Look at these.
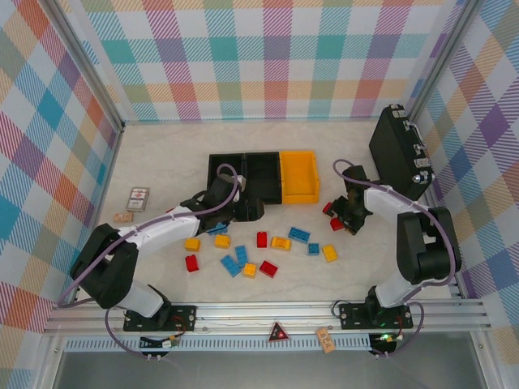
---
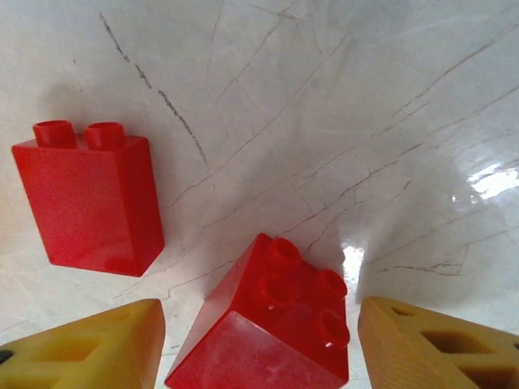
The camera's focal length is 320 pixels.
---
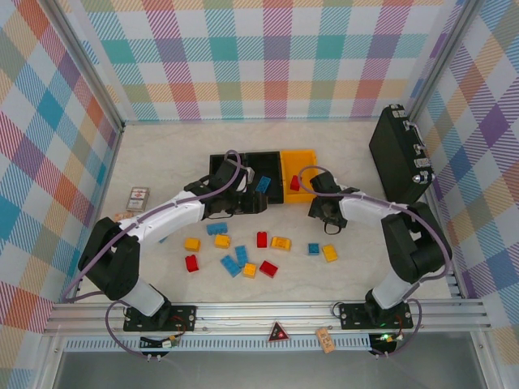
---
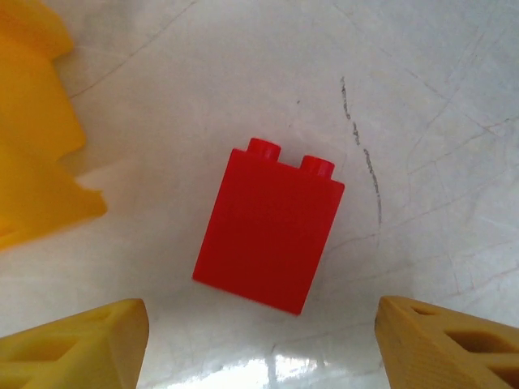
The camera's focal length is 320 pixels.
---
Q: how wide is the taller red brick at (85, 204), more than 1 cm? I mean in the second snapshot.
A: Yes.
